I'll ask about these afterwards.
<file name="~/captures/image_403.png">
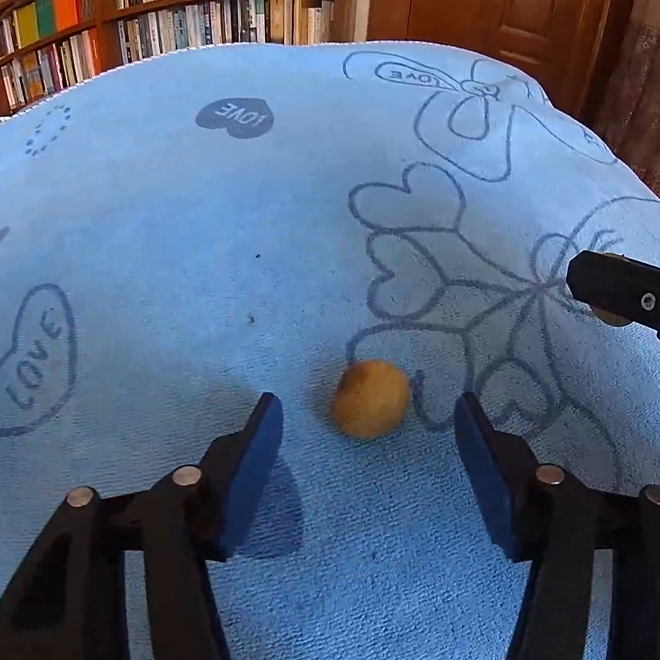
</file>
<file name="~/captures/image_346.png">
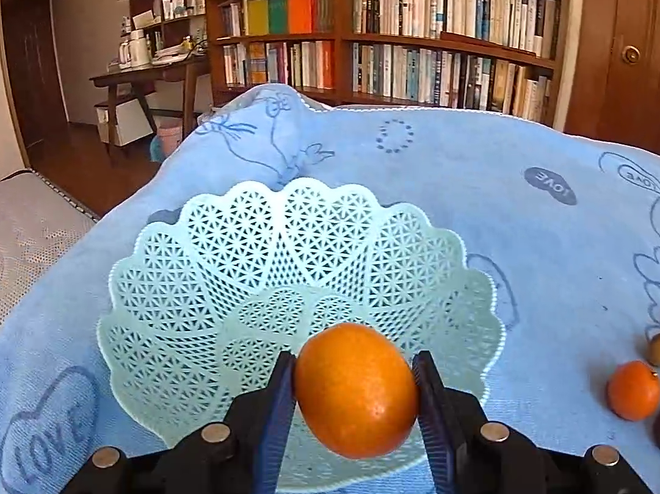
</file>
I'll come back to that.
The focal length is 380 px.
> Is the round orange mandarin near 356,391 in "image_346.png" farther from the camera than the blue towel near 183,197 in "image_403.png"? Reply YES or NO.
NO
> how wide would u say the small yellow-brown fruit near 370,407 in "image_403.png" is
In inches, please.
1.0 inches
